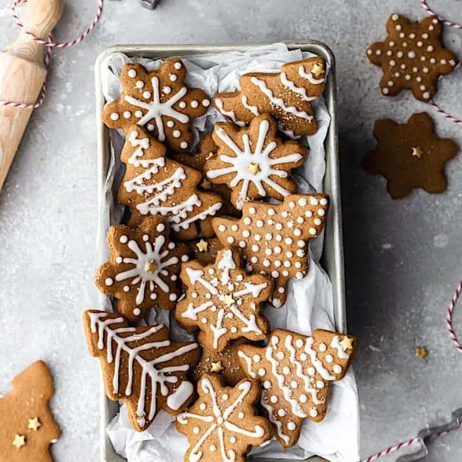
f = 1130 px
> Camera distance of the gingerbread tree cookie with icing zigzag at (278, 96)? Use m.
Roughly 0.885 m.
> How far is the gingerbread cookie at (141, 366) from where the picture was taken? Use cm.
87.7 cm from the camera.
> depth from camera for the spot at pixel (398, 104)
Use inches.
The spot at pixel (398, 104) sits about 39.5 in away.
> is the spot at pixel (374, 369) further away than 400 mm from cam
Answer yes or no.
Yes
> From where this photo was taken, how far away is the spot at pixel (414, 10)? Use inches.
39.7 in.
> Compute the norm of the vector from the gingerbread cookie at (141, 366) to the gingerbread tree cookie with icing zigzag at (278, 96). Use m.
The distance is about 0.236 m.
